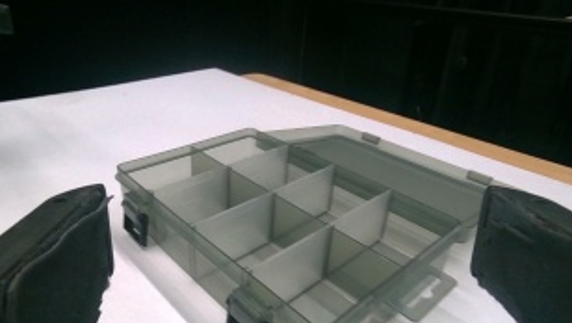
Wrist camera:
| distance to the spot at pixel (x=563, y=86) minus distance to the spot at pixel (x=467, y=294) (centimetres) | 133.4 |
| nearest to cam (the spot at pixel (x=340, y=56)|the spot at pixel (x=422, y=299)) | spot at pixel (x=422, y=299) |
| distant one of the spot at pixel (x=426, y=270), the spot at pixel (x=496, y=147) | spot at pixel (x=496, y=147) |
